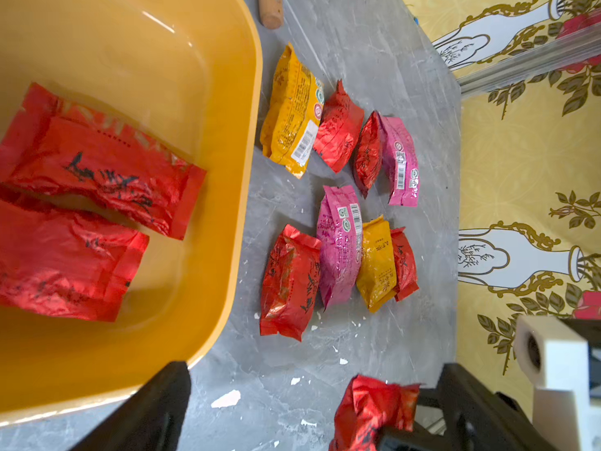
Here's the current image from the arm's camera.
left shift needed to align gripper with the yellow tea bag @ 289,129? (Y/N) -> Y
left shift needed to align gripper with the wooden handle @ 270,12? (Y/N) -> Y
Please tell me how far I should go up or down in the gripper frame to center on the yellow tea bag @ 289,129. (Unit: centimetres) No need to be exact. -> up by 5 cm
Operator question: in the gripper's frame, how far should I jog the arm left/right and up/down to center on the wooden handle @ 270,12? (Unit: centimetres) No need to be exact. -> left by 4 cm, then up by 14 cm
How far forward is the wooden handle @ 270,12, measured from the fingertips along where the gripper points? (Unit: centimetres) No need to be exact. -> 26 cm
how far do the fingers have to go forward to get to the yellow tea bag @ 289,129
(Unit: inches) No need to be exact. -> 8 in
